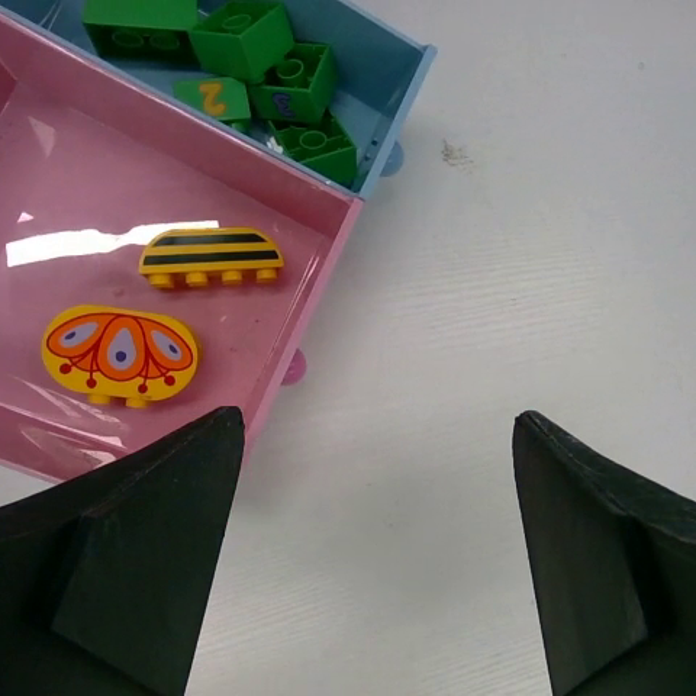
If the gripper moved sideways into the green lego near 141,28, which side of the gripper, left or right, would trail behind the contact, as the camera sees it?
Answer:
Right.
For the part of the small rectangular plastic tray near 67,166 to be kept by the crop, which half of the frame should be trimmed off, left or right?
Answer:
Right.
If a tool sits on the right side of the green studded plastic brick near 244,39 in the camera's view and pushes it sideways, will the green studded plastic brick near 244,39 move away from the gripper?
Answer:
Yes.
